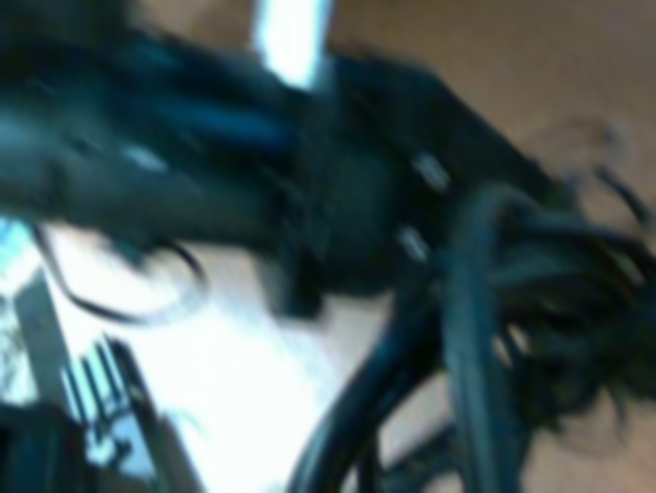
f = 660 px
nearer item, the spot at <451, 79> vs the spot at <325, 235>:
The spot at <325, 235>
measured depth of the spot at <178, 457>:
0.512 metres
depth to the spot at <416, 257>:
0.182 metres
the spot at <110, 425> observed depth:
0.534 metres
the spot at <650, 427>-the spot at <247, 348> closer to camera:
The spot at <650, 427>
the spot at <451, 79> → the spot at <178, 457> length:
0.384 metres
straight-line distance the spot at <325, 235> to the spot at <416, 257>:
0.030 metres
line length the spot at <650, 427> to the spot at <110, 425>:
0.405 metres
